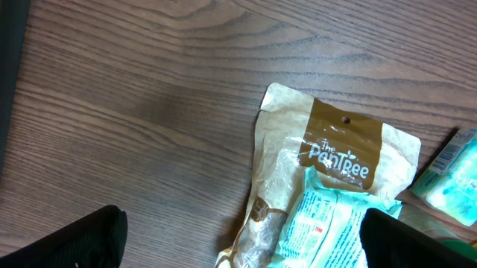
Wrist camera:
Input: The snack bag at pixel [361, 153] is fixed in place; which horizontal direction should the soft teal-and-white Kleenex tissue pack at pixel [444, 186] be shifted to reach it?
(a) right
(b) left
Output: b
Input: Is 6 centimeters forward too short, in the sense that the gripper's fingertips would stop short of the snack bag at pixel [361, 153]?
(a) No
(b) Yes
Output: b
